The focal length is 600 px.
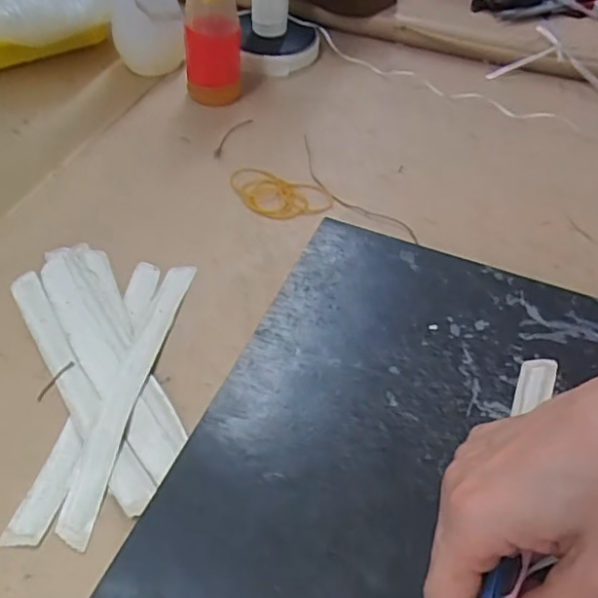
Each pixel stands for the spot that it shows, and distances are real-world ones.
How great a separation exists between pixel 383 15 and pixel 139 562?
24.00 inches

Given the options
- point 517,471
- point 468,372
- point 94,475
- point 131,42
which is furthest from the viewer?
point 131,42

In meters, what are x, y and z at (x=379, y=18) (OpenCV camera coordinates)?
(0.091, -0.320, 0.668)

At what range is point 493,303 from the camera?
1.233 feet

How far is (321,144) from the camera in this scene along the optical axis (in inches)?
20.67

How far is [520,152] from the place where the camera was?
0.547 m

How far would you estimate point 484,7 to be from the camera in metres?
0.666

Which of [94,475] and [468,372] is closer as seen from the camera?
[94,475]

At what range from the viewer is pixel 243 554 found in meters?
0.271

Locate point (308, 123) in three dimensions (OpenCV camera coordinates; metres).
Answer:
(0.009, -0.163, 0.547)

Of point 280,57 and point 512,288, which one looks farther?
point 280,57

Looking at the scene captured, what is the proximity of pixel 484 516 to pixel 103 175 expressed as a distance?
387 millimetres

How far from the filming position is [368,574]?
0.876 ft

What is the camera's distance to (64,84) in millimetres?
583

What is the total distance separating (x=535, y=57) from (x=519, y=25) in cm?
4.8

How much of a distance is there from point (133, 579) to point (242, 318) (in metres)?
0.171

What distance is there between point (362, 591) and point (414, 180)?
33.6cm

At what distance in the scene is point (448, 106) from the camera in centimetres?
59.9

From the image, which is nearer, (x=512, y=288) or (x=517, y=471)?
(x=517, y=471)

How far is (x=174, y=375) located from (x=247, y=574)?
127mm

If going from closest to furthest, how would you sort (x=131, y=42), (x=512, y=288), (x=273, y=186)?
1. (x=512, y=288)
2. (x=273, y=186)
3. (x=131, y=42)

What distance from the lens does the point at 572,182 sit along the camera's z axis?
525 mm

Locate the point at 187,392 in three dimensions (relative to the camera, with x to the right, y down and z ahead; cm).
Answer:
(-6.4, 5.4, 34.6)
